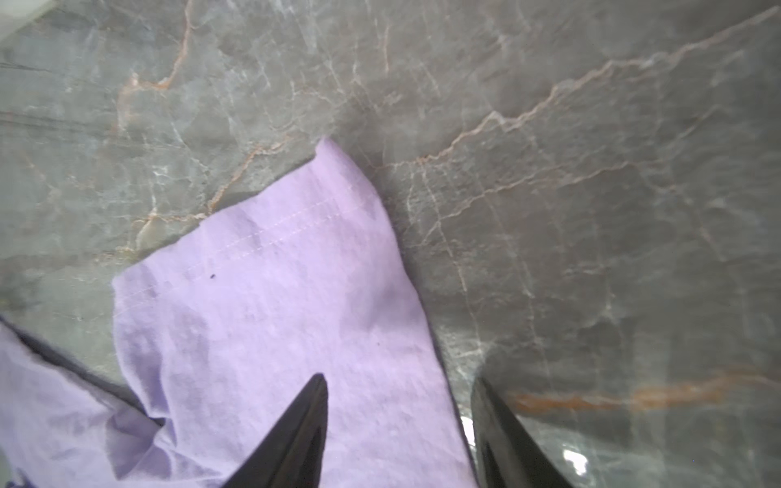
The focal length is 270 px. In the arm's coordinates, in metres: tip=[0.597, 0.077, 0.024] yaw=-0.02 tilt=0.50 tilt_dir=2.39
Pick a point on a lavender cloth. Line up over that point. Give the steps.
Lavender cloth: at (280, 295)
Going straight down, the gripper lands at: (405, 379)
Offset right in the image ≈ -0.059 m
Offset up in the image ≈ 0.023 m
Image right, in the arm's axes = (cos(yaw), sin(yaw)) = (cos(-0.02), sin(-0.02)) = (1.000, -0.020)
Image up, in the arm's axes = (-sin(yaw), cos(yaw)) = (0.020, 1.000)
Move = offset right · image right + offset up · image up = -0.059 · (1.000, -0.020) + 0.023 · (0.020, 1.000) = (-0.059, 0.024) m
Target = tip + move = (0.597, 0.077) + (-0.059, 0.024) = (0.538, 0.101) m
Length of the move = √((-0.059)² + 0.024²) = 0.064 m
Lined up before moving (within 0.02 m)? 0.064 ≥ 0.02, so no
